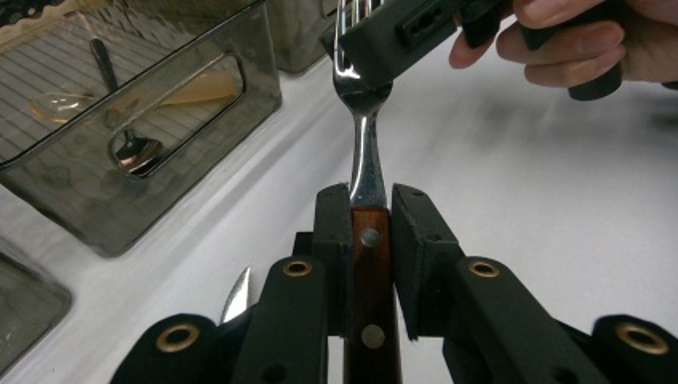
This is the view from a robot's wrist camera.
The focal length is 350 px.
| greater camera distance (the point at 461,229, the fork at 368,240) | The point at 461,229. |
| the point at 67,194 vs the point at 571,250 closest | The point at 67,194. |
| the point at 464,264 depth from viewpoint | 7.1 cm. |
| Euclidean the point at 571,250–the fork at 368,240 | 14.8 cm. |
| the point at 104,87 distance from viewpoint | 26.4 cm. |
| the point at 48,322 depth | 16.0 cm. |
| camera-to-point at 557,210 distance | 19.9 cm. |
